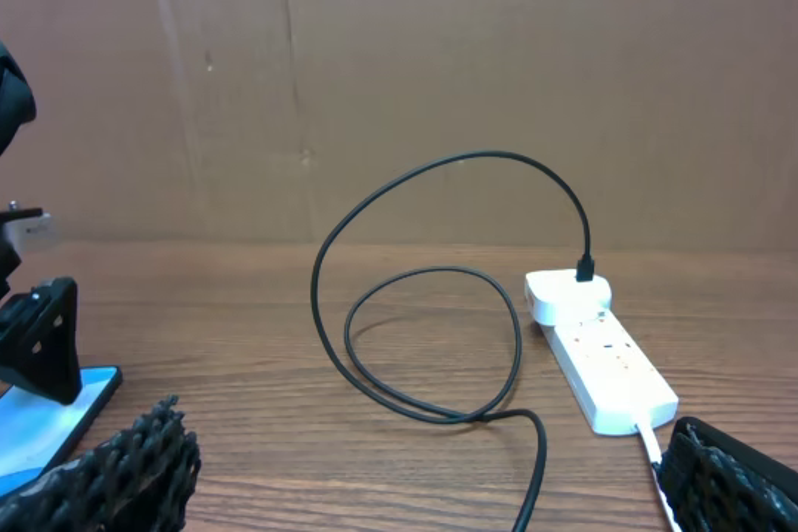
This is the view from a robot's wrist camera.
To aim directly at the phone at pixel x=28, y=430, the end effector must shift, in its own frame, down.
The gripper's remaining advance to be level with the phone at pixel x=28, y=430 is 17.4 centimetres.
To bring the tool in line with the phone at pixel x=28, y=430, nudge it left.
